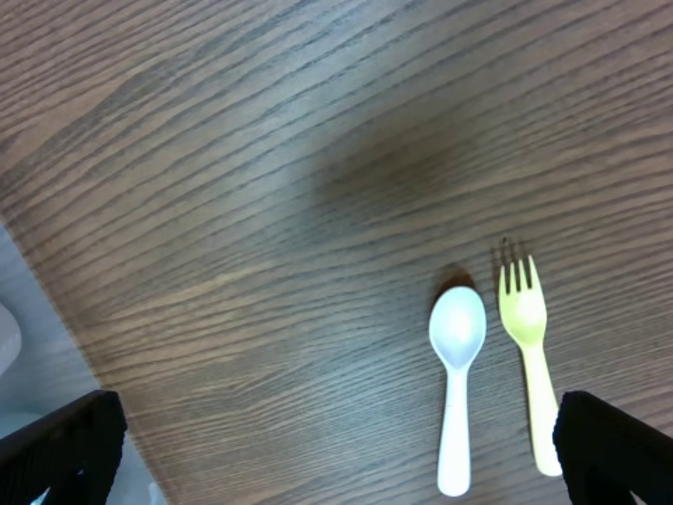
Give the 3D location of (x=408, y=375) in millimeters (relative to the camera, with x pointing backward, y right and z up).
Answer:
(-288, 45, -77)

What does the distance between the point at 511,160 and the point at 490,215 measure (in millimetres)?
31

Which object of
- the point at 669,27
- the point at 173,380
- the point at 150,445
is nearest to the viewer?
the point at 669,27

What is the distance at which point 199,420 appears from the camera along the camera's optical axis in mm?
311

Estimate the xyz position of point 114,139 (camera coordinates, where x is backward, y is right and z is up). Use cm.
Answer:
(-24.9, -12.3, 6.3)

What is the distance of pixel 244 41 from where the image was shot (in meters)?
0.228

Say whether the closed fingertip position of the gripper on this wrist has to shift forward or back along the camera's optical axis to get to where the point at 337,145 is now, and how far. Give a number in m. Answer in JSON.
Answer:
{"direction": "forward", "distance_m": 0.148}

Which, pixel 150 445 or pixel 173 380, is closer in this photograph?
pixel 173 380

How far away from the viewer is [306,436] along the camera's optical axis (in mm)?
309

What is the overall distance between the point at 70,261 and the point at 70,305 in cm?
3.0

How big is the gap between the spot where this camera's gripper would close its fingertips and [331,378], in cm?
20.3

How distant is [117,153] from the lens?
9.92 inches

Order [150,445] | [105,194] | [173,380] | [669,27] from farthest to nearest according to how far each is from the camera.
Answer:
[150,445], [173,380], [105,194], [669,27]

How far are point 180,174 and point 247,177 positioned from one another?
3.8cm

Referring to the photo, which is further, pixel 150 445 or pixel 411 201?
pixel 150 445

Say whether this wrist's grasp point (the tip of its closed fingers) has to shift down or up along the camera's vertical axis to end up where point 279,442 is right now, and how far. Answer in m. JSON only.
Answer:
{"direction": "down", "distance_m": 0.096}

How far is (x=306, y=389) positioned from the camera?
296 millimetres

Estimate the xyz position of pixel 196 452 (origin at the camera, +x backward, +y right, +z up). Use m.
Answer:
(-0.320, -0.099, -0.141)

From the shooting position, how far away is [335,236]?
0.853 ft

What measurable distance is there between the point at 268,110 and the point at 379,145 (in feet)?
0.201

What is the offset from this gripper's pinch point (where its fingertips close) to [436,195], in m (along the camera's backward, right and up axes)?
(-0.153, 0.056, 0.065)

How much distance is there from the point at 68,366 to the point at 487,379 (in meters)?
0.276

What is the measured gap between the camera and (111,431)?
0.092 metres

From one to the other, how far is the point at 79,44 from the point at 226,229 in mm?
122

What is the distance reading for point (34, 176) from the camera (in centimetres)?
25.9

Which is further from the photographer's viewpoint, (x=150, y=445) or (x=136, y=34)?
(x=150, y=445)

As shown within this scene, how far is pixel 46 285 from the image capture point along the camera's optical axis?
11.15 inches
